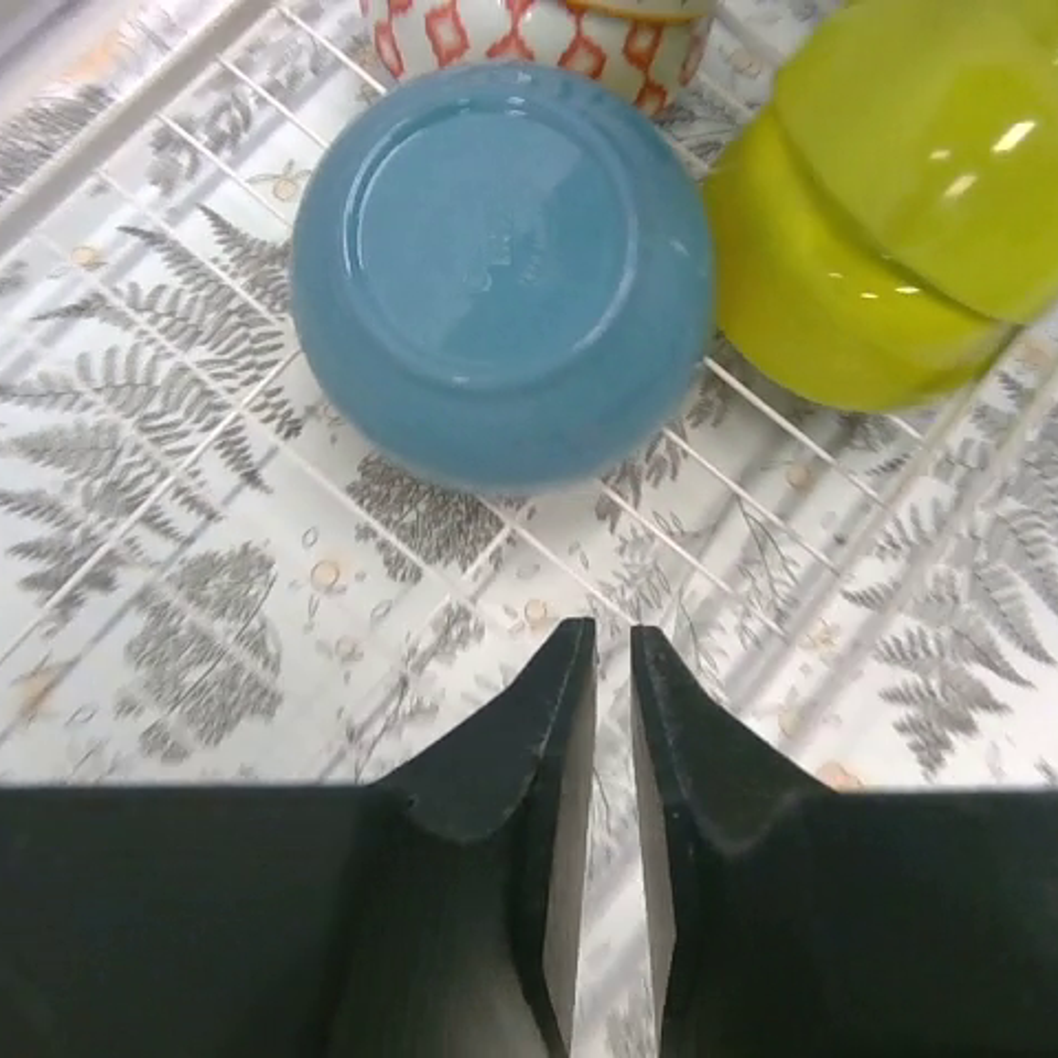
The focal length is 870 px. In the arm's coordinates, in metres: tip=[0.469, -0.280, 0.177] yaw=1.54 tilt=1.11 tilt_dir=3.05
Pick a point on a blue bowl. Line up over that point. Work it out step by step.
Blue bowl: pixel (501, 265)
Going straight down, the gripper lands at: (567, 689)
Error right in the picture: about -0.023 m
Error up in the picture: about 0.090 m
Picture right, in the arm's axes = (cos(yaw), sin(yaw)) = (cos(1.54), sin(1.54)) = (0.031, 1.000)
Picture up, in the arm's axes = (-sin(yaw), cos(yaw)) = (-1.000, 0.031)
Move = error right * picture right + error up * picture up = -0.023 * (0.031, 1.000) + 0.090 * (-1.000, 0.031) = (-0.091, -0.020) m
Goal = tip + move = (0.469, -0.280) + (-0.091, -0.020) = (0.378, -0.300) m
Distance to move = sqrt((-0.091)^2 + (-0.020)^2) = 0.093 m
Lined up to begin with (within 0.02 m)? 0.093 >= 0.02, so no
